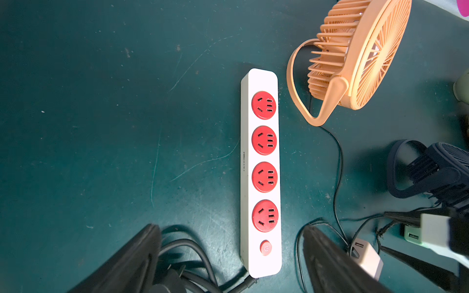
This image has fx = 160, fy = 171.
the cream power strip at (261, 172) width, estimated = 5.0cm
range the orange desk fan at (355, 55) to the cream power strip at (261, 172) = 15.7cm
